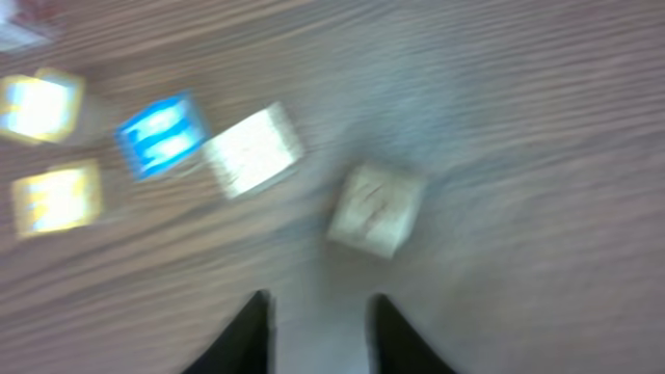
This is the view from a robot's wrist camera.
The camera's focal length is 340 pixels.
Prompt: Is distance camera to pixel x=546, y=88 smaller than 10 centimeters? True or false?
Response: false

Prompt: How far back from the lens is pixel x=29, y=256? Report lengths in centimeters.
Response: 20.4 centimeters

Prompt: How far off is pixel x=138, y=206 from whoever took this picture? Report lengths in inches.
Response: 7.6 inches

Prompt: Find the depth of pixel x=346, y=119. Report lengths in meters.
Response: 0.176 meters

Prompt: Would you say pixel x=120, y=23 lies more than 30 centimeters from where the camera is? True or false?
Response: false

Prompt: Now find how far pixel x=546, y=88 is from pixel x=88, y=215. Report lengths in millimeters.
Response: 235 millimeters

